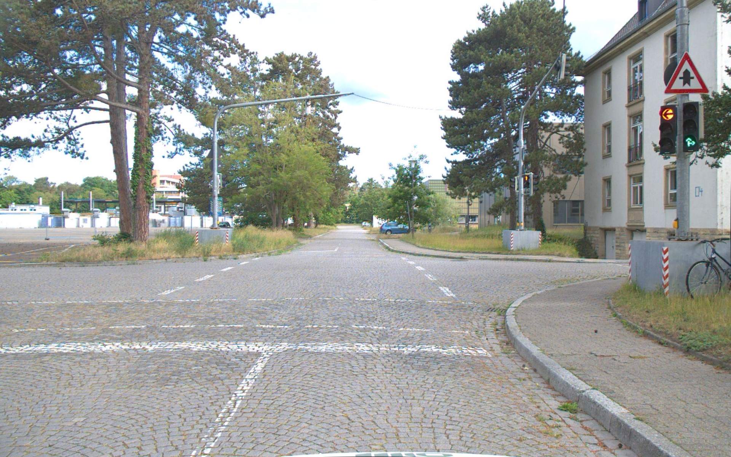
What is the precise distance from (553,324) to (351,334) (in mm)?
2991

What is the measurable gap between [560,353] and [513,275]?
10935mm

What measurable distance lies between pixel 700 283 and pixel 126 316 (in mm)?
9701

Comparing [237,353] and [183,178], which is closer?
[237,353]

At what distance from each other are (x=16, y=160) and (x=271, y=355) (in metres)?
26.9

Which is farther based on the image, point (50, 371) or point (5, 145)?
point (5, 145)

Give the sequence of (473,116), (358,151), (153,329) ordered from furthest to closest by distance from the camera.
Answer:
(358,151) > (473,116) > (153,329)

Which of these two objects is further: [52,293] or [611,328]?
[52,293]

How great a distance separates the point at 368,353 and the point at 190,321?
3397 mm

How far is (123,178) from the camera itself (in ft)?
91.9

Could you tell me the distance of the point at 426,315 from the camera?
10.3 metres

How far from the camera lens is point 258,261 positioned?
23.6m

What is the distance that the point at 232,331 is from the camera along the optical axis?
28.1 ft

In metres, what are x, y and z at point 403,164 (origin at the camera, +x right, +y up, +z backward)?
(2.82, 5.10, -54.81)

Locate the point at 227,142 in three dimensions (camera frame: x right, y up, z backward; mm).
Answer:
(-13299, 7251, -56854)

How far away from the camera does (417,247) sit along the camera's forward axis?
34.6 m

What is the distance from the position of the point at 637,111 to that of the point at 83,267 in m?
31.2

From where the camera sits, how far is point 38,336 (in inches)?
333

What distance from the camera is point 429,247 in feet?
109

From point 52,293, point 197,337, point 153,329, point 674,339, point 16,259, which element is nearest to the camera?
point 674,339

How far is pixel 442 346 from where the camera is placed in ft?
25.8

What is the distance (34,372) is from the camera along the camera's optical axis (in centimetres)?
646

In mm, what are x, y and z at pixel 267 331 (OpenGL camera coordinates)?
(-1482, -1450, -8781)
